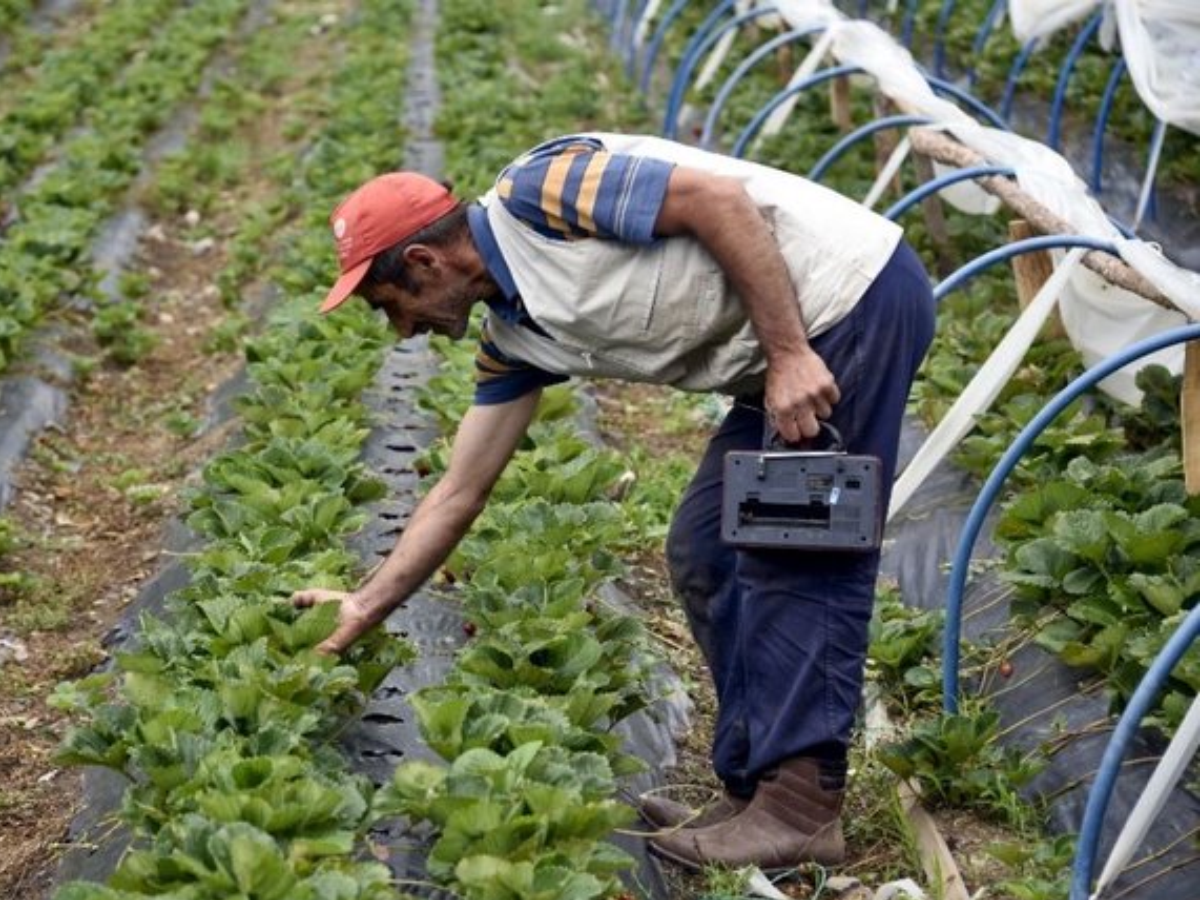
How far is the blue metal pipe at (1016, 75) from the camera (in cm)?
944.5
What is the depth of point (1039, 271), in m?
6.17
